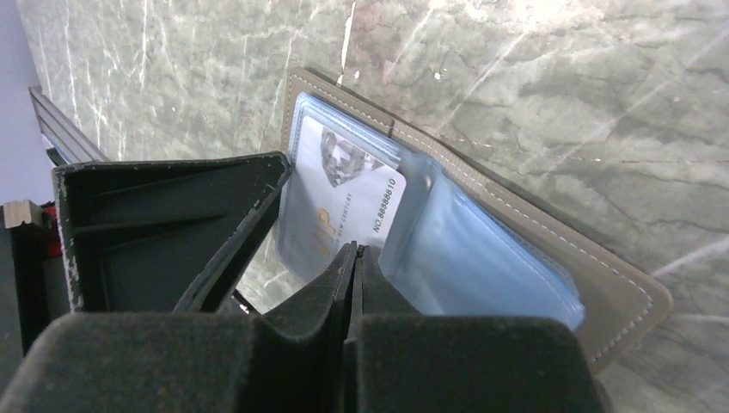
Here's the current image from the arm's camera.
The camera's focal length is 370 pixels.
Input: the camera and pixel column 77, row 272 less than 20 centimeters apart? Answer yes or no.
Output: Yes
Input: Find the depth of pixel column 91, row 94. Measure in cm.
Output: Roughly 36.4 centimeters
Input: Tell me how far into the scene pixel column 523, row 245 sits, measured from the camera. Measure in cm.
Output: Roughly 12.4 centimeters
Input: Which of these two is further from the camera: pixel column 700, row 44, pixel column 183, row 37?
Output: Pixel column 183, row 37
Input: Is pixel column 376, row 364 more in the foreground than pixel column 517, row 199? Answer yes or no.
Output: Yes
